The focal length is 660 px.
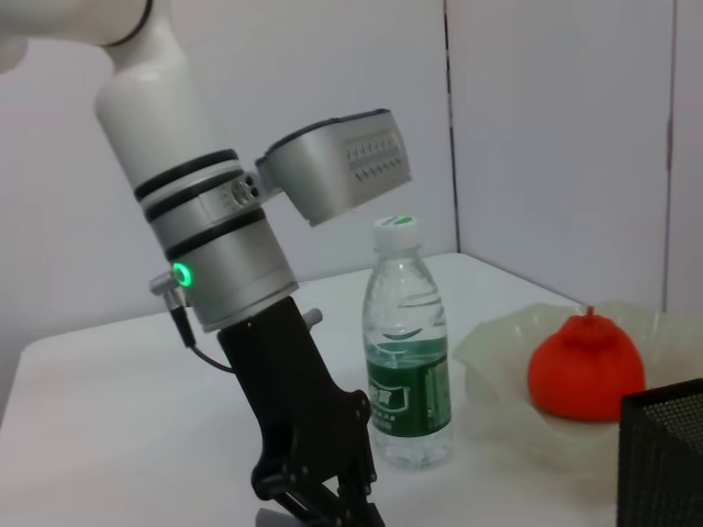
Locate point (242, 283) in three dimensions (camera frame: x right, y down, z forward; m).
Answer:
(-0.057, 0.009, 0.325)

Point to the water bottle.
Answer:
(409,346)

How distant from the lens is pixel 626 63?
61.3 cm

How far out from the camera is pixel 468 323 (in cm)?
73.1

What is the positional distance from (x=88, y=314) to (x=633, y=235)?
0.651 m

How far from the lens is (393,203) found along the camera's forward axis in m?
0.951

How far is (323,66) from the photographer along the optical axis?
2.842 feet

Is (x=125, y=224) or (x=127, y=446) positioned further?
(x=125, y=224)

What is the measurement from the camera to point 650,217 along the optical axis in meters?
0.624

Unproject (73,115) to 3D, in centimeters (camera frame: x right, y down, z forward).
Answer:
(-33.6, -17.6, 79.0)

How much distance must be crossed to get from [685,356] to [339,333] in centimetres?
35.0

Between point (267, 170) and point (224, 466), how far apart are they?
27.7 centimetres

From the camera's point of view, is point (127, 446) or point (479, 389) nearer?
point (479, 389)

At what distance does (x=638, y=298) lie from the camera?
0.661m

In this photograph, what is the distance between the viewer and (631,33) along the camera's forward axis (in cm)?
60.1

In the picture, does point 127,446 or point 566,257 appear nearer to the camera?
point 127,446

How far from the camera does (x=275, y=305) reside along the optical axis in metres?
0.333

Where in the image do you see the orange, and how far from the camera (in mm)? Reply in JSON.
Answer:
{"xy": [587, 368], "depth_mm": 501}

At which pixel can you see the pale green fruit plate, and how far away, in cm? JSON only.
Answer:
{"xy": [506, 357], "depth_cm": 56.3}

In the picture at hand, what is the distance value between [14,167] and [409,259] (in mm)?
562
